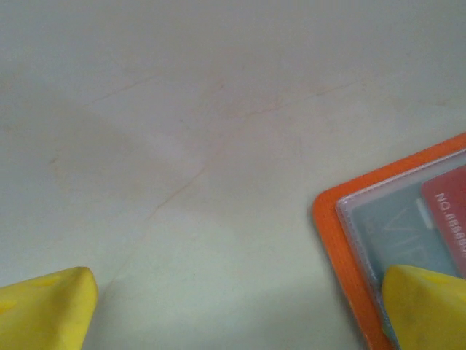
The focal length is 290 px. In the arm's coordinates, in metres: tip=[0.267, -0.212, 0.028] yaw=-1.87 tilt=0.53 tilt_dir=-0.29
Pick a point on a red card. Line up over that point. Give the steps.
Red card: pixel (444, 192)
Where the gripper would land: (238, 271)
Offset right in the picture: about 0.074 m
Offset up in the picture: about 0.028 m
Picture right, in the arm's axes = (cos(yaw), sin(yaw)) = (cos(-1.87), sin(-1.87)) = (-0.295, -0.956)
Picture up, in the arm's axes = (-sin(yaw), cos(yaw)) = (0.956, -0.295)
Move = offset right * picture right + offset up * picture up = 0.074 * (-0.295, -0.956) + 0.028 * (0.956, -0.295) = (0.005, -0.079) m
Goal = tip + move = (0.267, -0.212) + (0.005, -0.079) = (0.272, -0.291) m
Length of the move = sqrt(0.005^2 + (-0.079)^2) = 0.079 m
Lined up already (within 0.02 m)? 0.079 >= 0.02, so no
